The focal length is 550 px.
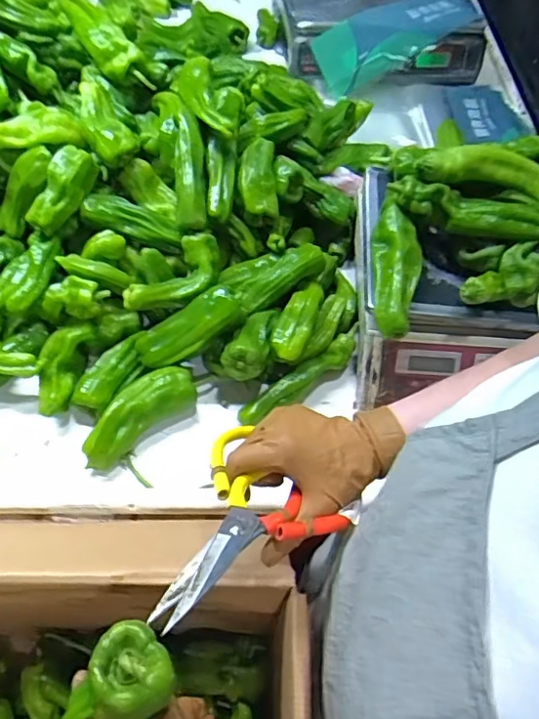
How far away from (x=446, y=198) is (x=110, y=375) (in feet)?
1.339

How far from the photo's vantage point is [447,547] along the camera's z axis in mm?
281

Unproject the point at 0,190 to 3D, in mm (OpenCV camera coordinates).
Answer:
(-335, -211, 685)

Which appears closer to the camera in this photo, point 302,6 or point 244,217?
point 244,217

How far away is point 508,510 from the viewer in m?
0.267

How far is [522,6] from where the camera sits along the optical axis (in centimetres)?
111.7

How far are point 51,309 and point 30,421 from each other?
0.127m

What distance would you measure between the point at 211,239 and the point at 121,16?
0.356 m

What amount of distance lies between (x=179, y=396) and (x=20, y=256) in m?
0.253

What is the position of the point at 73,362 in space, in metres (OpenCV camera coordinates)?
(-0.221, 0.004, 0.618)

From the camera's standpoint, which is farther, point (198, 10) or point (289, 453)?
point (198, 10)

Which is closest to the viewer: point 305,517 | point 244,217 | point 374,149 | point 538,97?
point 305,517

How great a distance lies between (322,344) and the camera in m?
0.644

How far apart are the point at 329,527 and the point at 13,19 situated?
668mm

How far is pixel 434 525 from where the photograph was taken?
0.962 feet

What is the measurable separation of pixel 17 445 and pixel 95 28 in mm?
508

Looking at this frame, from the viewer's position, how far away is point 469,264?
1.983 feet

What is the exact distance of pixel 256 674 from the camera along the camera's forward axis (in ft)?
1.949

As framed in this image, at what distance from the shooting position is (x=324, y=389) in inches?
25.65

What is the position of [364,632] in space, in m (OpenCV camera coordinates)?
(0.054, 0.154, 0.309)

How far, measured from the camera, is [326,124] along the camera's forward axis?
774 millimetres

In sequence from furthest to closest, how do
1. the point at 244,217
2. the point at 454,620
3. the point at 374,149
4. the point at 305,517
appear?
the point at 374,149 > the point at 244,217 > the point at 305,517 > the point at 454,620

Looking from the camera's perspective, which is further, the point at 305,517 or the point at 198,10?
the point at 198,10
